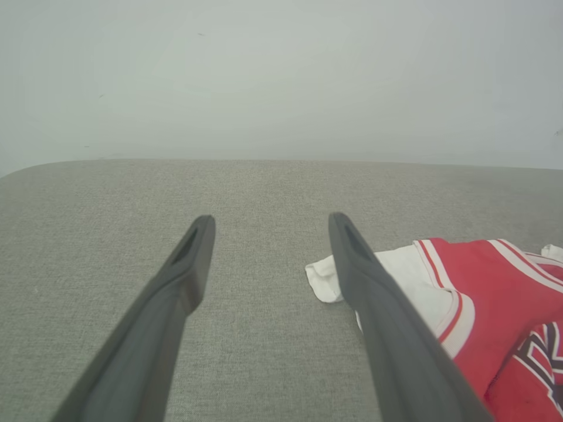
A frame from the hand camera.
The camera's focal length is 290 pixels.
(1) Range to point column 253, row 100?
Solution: 57.8 centimetres
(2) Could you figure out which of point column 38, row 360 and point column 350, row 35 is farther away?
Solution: Point column 350, row 35
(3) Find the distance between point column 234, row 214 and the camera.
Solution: 33.6 centimetres
